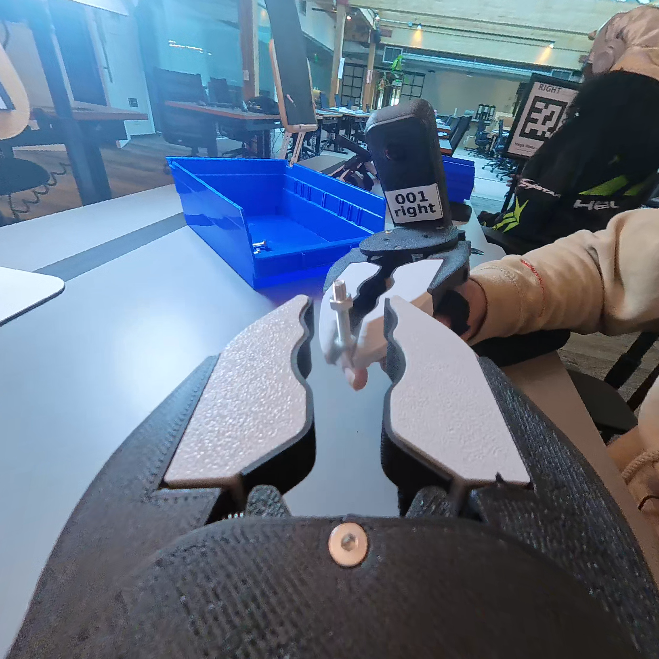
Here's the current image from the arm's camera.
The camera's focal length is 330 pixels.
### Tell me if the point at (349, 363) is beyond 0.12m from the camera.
yep

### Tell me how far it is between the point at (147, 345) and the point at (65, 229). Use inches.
Roughly 13.2in.

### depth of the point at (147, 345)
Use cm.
About 31.2cm from the camera.

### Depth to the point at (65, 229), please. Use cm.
50.4cm or so.

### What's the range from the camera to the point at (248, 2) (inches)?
159.5in.

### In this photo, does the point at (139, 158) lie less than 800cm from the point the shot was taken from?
yep

